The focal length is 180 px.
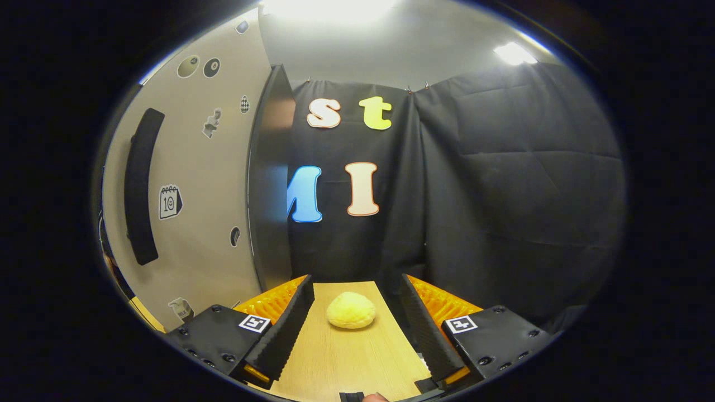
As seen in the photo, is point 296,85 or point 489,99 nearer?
point 489,99

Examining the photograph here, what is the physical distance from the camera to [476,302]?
530mm

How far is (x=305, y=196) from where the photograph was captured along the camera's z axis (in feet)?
2.73

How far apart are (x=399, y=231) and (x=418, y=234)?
0.11 m

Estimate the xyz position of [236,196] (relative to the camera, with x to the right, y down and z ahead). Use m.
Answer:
(-0.234, -0.020, 0.287)

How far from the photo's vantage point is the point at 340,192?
89.2cm

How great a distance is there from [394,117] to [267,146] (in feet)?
2.76

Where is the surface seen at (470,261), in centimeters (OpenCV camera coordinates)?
(46.4, 26.6, 60.7)

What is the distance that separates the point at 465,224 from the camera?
65.1 cm

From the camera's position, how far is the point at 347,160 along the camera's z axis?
2.943ft

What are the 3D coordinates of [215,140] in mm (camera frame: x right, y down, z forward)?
(-220, -112, 193)

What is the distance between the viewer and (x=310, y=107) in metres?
0.83

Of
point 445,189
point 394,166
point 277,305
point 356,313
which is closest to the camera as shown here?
point 277,305

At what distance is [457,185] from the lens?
2.269 ft

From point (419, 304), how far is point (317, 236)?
2.698ft

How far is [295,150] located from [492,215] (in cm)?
93.8

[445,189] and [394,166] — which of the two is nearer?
[445,189]

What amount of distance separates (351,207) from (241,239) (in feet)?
2.11

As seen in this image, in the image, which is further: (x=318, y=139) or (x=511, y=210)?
(x=318, y=139)

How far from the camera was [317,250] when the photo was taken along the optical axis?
86.9 cm

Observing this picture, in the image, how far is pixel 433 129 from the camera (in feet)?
2.63

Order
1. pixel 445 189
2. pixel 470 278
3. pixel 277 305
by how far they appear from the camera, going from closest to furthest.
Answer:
1. pixel 277 305
2. pixel 470 278
3. pixel 445 189

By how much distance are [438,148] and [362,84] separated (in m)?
0.70
